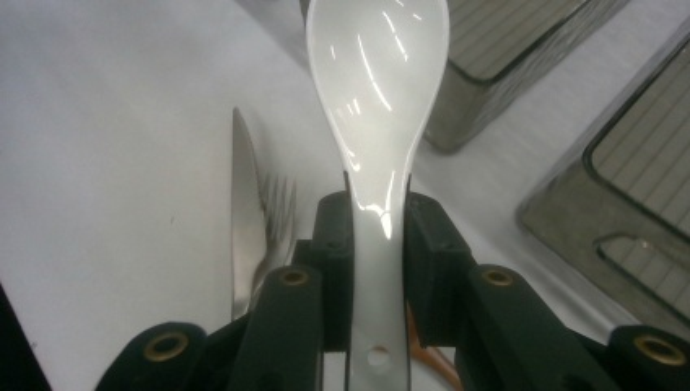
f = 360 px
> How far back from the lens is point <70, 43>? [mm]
Approximately 275 mm
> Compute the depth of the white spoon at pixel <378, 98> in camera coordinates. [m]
Approximately 0.08 m
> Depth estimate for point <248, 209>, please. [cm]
Approximately 20 cm
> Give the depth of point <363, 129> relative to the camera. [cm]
Approximately 8 cm
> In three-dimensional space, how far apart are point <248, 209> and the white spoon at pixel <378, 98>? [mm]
Approximately 140 mm
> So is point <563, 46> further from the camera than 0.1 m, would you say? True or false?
True
